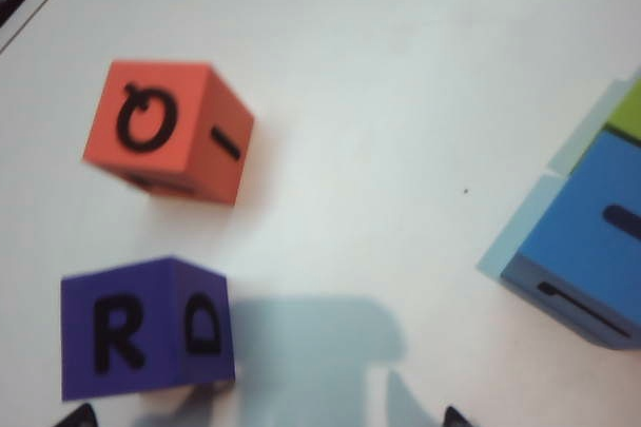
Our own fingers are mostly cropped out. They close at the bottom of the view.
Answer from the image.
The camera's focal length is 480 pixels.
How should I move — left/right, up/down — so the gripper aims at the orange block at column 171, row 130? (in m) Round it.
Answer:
0.05 m left / 0.02 m up
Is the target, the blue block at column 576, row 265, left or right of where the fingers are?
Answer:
right
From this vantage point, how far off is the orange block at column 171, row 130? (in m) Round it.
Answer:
around 0.20 m
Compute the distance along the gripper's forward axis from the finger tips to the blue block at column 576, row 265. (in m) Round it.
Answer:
around 0.06 m
